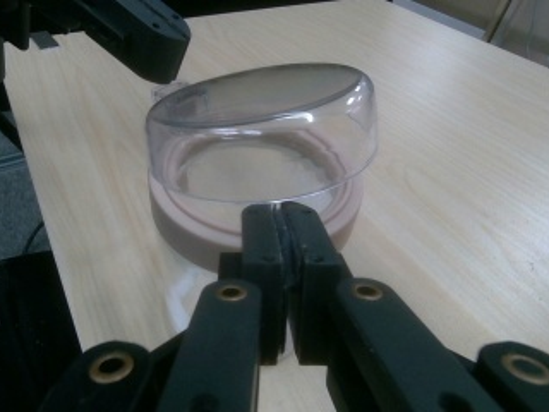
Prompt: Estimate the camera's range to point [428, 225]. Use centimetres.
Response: 26.3 cm

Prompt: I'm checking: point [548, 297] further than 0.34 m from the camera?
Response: no

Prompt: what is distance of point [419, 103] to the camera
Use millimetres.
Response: 387 mm

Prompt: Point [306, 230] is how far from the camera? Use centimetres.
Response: 9.1 cm

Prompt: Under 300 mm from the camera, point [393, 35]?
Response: no

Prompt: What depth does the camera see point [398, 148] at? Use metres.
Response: 0.327 m

